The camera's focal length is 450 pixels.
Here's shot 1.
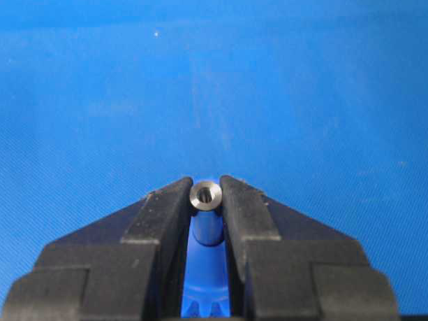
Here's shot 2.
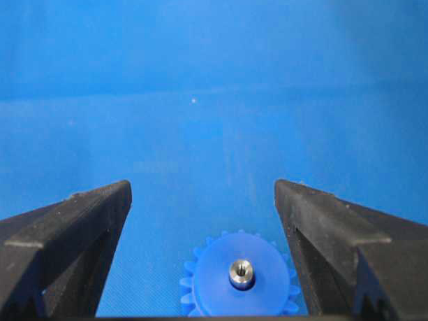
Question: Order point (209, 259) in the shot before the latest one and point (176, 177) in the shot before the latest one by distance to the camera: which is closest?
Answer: I'd say point (209, 259) in the shot before the latest one.

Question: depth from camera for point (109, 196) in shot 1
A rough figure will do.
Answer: Looks like 23cm.

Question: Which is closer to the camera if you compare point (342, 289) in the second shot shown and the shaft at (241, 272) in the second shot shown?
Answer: That would be point (342, 289) in the second shot shown.

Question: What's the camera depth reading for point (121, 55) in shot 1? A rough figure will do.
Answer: Its depth is about 28cm.

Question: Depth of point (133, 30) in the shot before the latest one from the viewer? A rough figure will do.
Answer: Estimated at 29cm.

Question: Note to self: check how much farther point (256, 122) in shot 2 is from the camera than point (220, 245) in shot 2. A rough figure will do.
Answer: By about 10cm.

